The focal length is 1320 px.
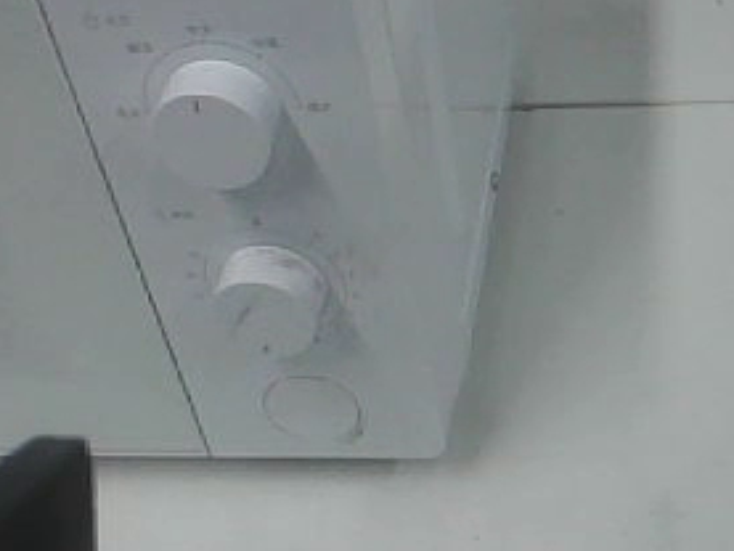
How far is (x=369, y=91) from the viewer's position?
386 millimetres

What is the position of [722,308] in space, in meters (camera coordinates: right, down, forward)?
(0.148, 0.014, 0.545)

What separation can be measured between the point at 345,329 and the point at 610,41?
307mm

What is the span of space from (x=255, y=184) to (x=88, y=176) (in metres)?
0.053

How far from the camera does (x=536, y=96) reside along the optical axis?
2.196ft

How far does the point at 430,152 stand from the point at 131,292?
113 mm

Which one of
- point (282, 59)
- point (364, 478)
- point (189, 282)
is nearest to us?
point (282, 59)

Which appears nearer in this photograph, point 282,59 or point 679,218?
point 282,59

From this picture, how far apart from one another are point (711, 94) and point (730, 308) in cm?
14.5

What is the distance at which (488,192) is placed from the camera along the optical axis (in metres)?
0.574

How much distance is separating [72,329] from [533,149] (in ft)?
0.851

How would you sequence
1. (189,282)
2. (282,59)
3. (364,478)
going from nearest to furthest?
(282,59)
(189,282)
(364,478)

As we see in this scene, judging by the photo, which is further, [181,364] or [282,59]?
[181,364]

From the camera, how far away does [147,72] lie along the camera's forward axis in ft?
1.290

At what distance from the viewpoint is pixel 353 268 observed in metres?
0.435

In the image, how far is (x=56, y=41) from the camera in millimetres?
391

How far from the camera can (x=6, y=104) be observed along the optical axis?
41.0 cm

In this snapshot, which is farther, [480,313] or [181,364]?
[480,313]

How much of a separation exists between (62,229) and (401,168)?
0.374ft

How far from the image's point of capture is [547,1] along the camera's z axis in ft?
2.387

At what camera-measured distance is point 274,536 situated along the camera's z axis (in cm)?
50.8

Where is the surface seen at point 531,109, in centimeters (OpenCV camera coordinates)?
(8.3, -8.4, 66.5)

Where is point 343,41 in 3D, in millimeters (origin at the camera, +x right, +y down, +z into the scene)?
(-7, -67, 375)
